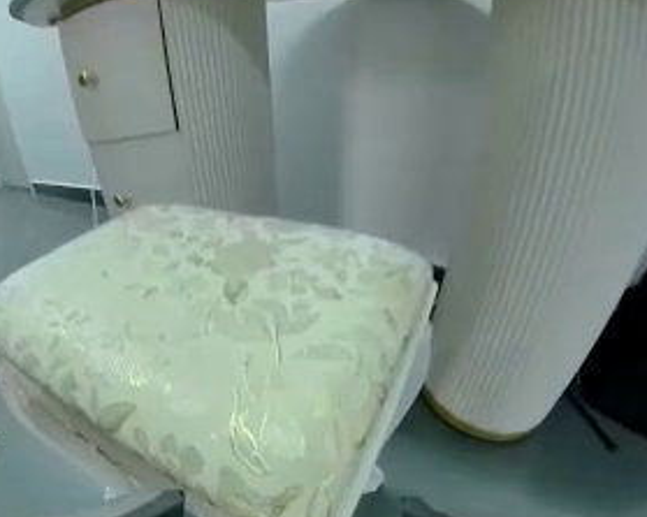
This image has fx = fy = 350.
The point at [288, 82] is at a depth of 968 mm.
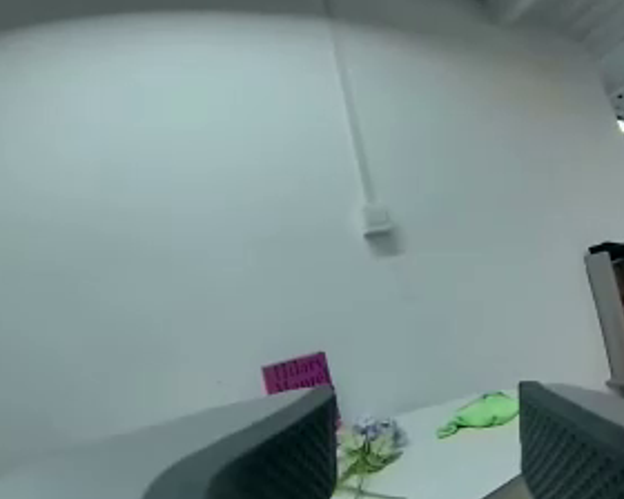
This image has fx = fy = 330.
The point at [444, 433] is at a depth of 662 mm.
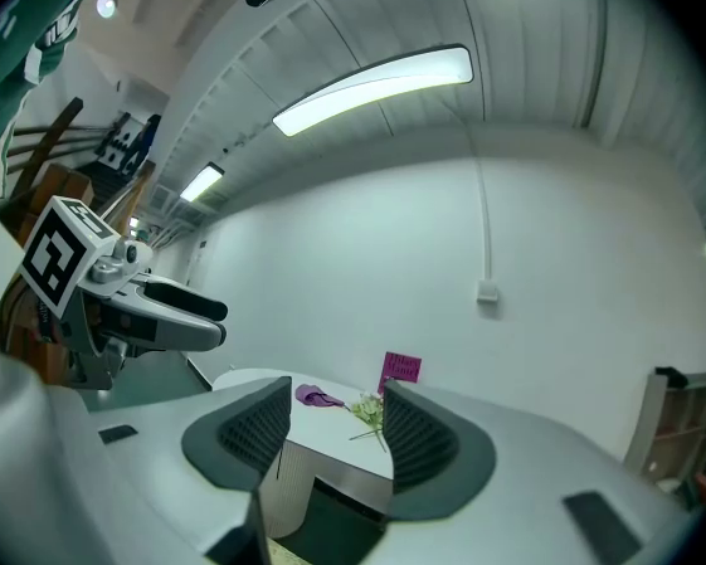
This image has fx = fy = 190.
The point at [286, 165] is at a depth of 1774 mm.
